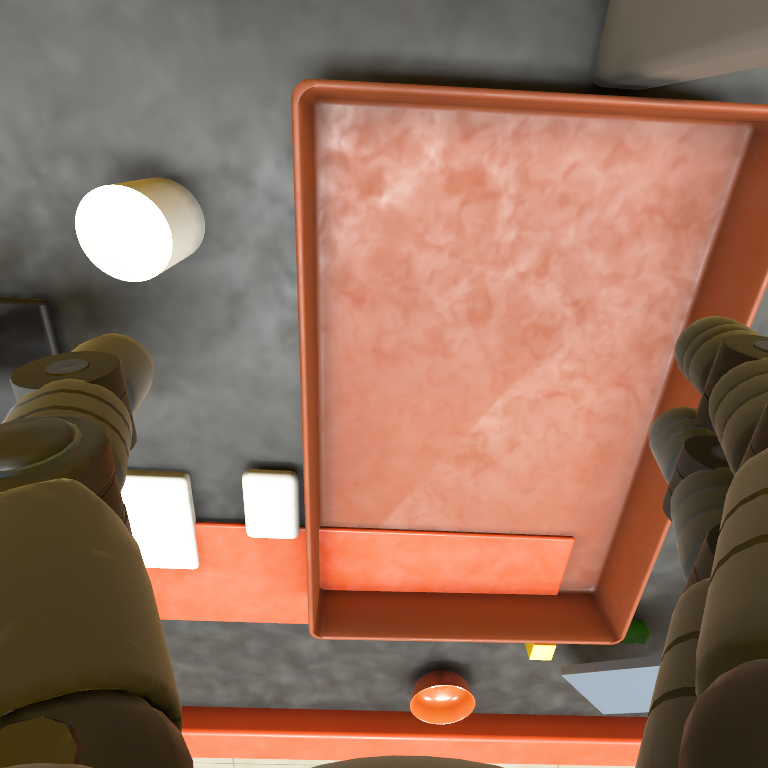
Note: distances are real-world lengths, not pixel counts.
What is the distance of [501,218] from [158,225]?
36.1cm

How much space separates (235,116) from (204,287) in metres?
0.192

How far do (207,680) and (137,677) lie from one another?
1071mm

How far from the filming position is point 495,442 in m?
0.690

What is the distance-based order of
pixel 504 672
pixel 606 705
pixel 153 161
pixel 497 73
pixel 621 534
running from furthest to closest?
pixel 504 672 > pixel 606 705 > pixel 621 534 > pixel 153 161 > pixel 497 73

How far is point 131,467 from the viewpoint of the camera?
0.708 m

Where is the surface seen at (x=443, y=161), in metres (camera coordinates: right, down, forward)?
(0.064, -0.240, 0.526)

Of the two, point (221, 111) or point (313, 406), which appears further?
point (313, 406)

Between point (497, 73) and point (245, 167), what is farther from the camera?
point (245, 167)

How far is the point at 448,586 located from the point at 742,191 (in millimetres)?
672

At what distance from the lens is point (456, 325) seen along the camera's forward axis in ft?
2.003

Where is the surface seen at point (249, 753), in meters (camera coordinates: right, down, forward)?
(-0.264, 0.725, 0.956)

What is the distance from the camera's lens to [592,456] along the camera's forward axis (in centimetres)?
70.3

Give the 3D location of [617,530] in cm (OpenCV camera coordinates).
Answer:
(36.4, 22.8, 75.9)

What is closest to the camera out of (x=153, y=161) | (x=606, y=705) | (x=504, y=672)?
(x=153, y=161)

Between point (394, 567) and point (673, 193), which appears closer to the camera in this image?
point (673, 193)

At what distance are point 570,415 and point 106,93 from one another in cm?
66.3

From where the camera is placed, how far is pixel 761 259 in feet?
1.633

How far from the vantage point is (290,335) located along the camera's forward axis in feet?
2.033

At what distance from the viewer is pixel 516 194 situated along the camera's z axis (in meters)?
0.542

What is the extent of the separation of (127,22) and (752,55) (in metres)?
0.529

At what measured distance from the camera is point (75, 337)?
2.025ft

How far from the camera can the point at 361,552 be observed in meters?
0.768
